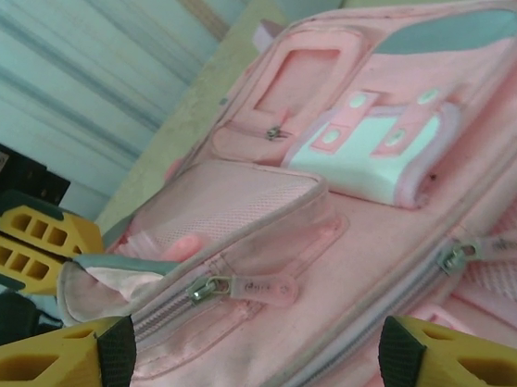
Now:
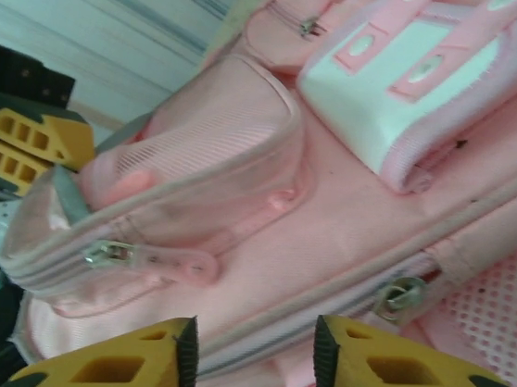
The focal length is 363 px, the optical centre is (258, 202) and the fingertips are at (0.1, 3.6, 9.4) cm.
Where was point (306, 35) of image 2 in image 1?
[274, 139]
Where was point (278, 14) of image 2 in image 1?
[238, 129]
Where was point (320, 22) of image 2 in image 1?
[283, 129]
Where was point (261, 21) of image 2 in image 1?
[224, 135]
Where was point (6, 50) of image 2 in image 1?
[15, 153]
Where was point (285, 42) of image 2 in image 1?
[256, 145]
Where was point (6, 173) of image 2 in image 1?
[12, 270]
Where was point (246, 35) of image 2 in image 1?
[214, 146]
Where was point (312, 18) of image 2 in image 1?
[276, 126]
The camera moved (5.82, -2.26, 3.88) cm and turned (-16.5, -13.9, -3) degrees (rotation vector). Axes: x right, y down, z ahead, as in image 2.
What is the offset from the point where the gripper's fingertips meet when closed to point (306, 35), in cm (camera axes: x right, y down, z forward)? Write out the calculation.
Same point in image 1: (274, 139)
Lens distortion: small
With the camera's turn undone = (274, 139) rotated by (16.5, 13.9, 3) degrees = (379, 20)
Shift in x = 379 - 306 = 73 px
Pixels from centre = 379 - 258 = 121 px
Depth = (focal length * move right - pixels from centre * move ahead) / shift = (363 * 5.82 - 121 * 3.88) / 73 = (2112.66 - 469.48) / 73 = 1643.18 / 73 = 22.5 cm
Right of the camera = (x - centre x) * depth / focal length = (306 - 258) * 22.5 / 363 = 3.0 cm
Down from the camera = (y - centre y) * depth / focal length = (35 - 202) * 22.5 / 363 = -10.4 cm
From the fingertips = (right, down, depth) - fingertips = (3.0, -10.4, 22.5) - (0.1, 3.6, 9.4) = (2.9, -14.0, 13.1) cm
Between the fingers? no
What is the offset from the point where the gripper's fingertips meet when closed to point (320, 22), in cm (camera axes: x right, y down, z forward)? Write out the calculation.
Same point in image 1: (283, 129)
Lens distortion: small
With the camera's turn undone = (283, 129) rotated by (16.5, 13.9, 3) degrees = (391, 6)
Shift in x = 391 - 320 = 71 px
Pixels from centre = 391 - 258 = 133 px
Depth = (focal length * move right - pixels from centre * move ahead) / shift = (363 * 5.82 - 133 * 3.88) / 71 = (2112.66 - 516.04) / 71 = 1596.62 / 71 = 22.5 cm
Right of the camera = (x - centre x) * depth / focal length = (320 - 258) * 22.5 / 363 = 3.8 cm
Down from the camera = (y - centre y) * depth / focal length = (22 - 202) * 22.5 / 363 = -11.2 cm
From the fingertips = (right, down, depth) - fingertips = (3.8, -11.2, 22.5) - (0.1, 3.6, 9.4) = (3.7, -14.8, 13.1) cm
Between the fingers? no
